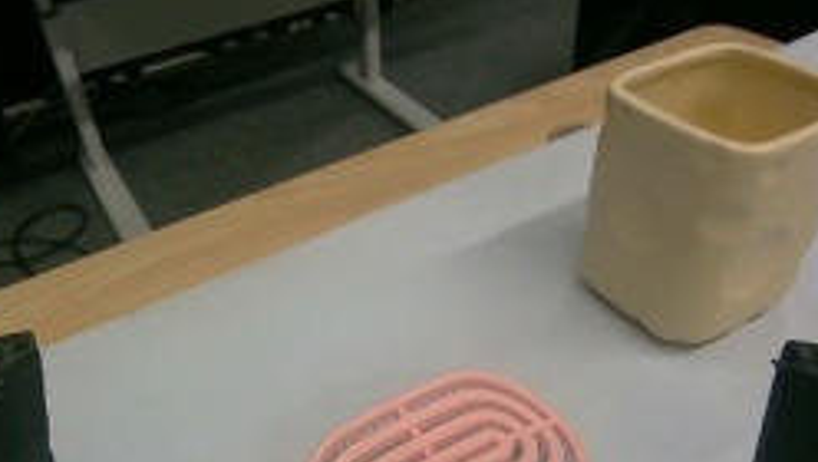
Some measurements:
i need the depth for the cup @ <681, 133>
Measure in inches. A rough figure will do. 11 inches.
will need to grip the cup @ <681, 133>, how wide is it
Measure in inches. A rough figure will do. 4 inches.
